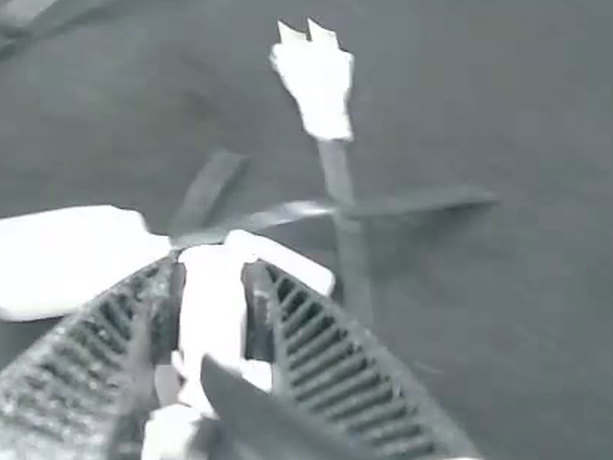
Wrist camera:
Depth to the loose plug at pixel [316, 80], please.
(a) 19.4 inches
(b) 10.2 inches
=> b
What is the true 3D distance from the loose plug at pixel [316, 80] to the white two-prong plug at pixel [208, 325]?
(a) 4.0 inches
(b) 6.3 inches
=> b
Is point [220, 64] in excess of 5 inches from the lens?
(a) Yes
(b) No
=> a
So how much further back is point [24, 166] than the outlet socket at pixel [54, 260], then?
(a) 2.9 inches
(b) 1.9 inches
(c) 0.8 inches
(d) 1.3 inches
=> d
